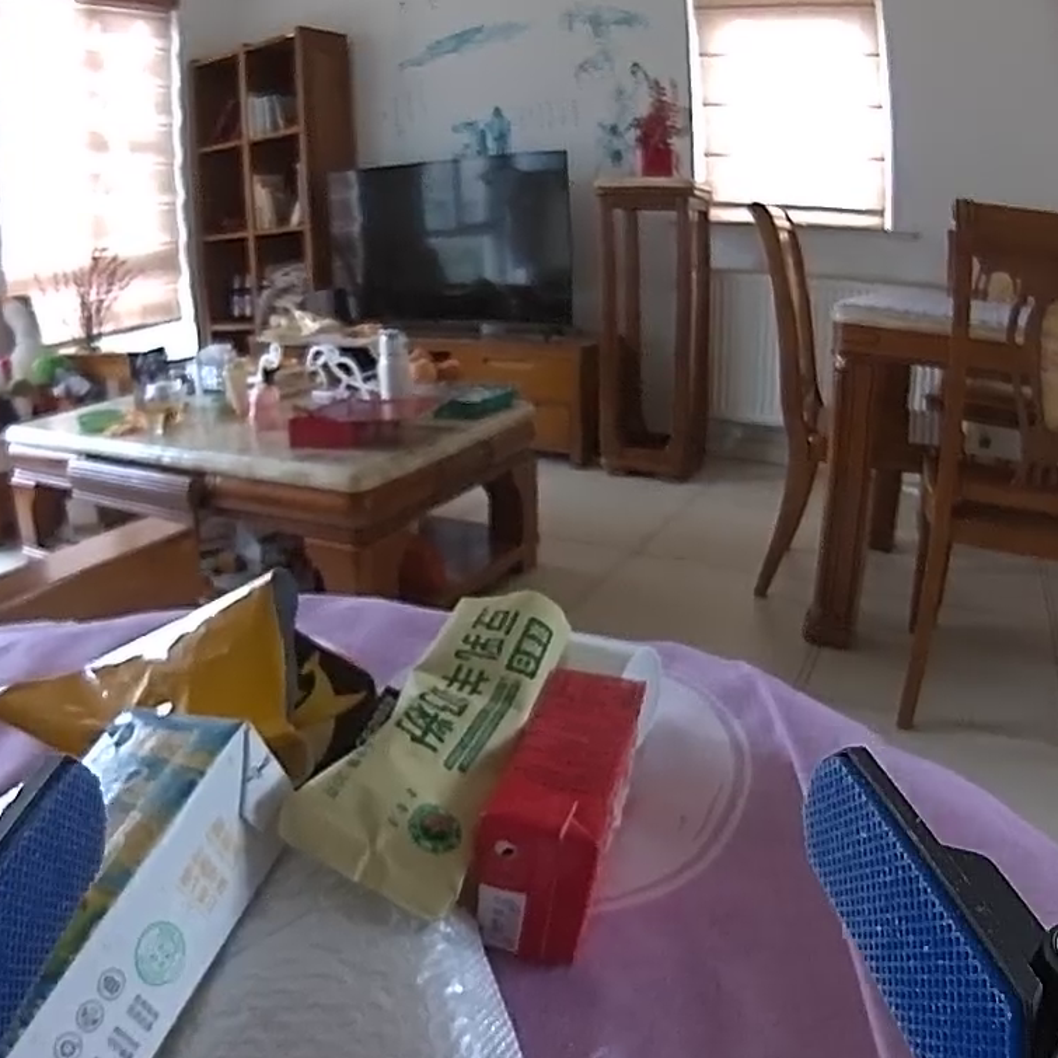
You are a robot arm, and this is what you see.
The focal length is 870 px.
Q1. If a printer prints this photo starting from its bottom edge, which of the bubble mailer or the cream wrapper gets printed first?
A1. the bubble mailer

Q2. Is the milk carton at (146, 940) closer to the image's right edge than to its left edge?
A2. no

